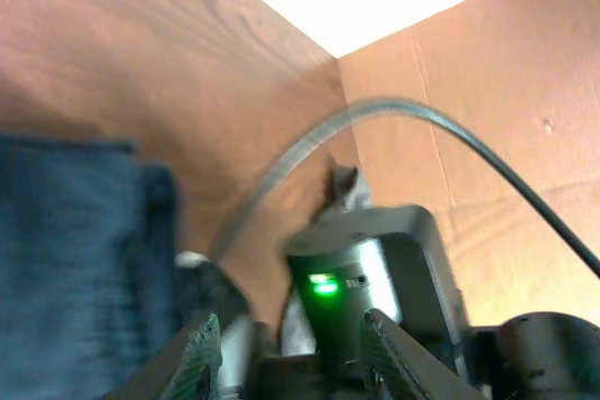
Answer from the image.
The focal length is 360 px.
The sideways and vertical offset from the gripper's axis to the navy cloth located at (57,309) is 14.9cm left and 9.2cm down.
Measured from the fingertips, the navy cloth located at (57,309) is 20.4cm away.
